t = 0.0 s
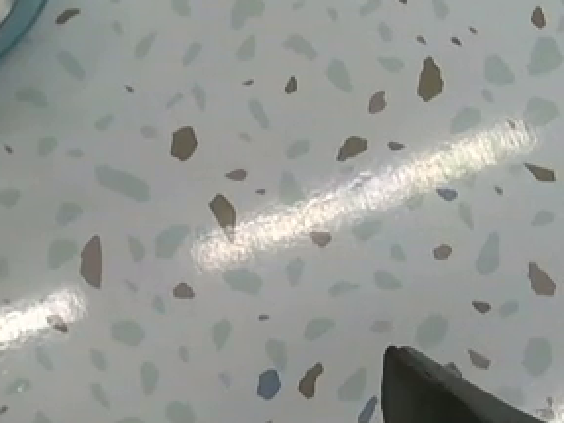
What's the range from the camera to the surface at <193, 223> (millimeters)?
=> 405 millimeters
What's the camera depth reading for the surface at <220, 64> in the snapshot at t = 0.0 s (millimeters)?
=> 420 millimeters
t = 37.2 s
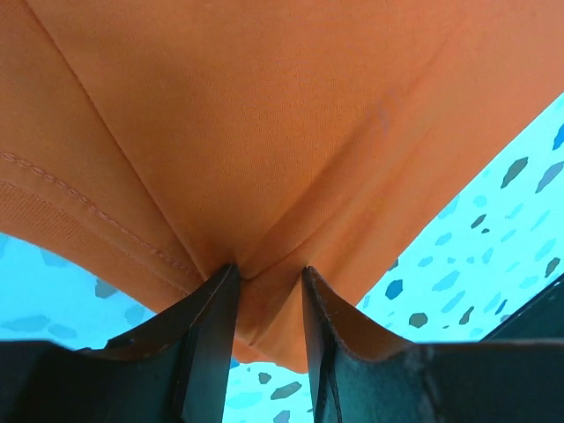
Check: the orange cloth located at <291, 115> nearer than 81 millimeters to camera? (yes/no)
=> no
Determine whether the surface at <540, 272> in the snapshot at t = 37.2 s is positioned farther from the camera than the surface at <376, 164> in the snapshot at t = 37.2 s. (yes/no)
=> yes
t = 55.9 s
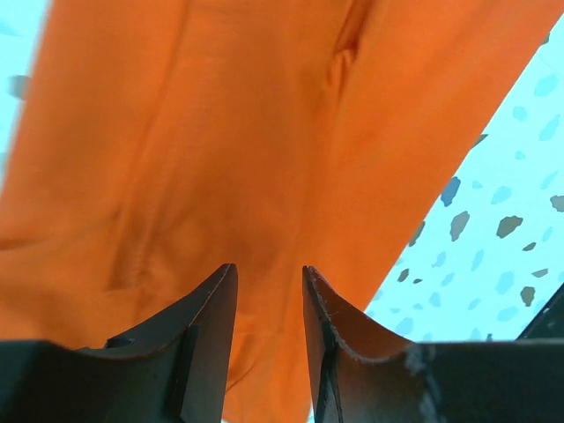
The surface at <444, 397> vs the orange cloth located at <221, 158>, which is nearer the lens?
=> the surface at <444, 397>
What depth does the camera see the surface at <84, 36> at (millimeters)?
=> 135 millimeters
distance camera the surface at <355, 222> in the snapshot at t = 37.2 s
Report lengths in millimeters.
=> 162 millimeters
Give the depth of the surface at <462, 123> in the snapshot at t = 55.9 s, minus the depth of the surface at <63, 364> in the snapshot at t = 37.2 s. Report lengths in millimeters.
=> 153 millimeters
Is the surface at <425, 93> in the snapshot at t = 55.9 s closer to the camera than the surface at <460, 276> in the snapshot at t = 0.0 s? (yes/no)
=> yes
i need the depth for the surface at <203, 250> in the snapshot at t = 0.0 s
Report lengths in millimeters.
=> 404 millimeters
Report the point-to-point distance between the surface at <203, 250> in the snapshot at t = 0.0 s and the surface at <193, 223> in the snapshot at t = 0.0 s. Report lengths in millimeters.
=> 16 millimeters
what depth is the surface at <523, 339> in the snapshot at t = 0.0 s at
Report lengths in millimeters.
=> 420 millimeters
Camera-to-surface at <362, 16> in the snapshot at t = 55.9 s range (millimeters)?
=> 158 millimeters
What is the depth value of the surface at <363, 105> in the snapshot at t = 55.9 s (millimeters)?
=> 174 millimeters
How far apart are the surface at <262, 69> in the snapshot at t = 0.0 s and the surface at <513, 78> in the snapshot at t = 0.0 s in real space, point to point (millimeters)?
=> 140 millimeters
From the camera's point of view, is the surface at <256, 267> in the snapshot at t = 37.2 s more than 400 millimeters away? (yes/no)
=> no
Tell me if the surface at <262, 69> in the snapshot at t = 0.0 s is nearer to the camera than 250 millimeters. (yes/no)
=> no
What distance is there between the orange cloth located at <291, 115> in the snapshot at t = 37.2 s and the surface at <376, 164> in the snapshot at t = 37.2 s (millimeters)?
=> 45 millimeters
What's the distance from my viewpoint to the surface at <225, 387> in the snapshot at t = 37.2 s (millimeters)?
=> 116 millimeters
